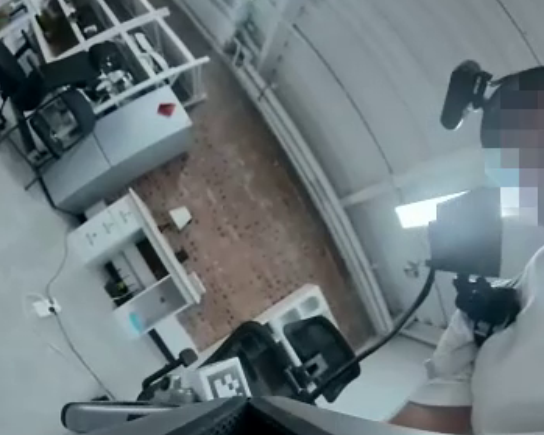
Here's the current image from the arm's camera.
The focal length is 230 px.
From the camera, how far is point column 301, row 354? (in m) 0.71 metres.
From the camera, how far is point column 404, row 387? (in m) 1.87 metres.
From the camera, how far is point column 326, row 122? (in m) 2.71 metres.
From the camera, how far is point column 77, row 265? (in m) 1.52 metres.
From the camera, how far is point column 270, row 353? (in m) 0.71 metres.
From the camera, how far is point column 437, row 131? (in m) 1.71 metres.
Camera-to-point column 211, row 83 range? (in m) 2.95 metres.
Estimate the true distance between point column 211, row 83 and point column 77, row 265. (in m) 2.65 metres.
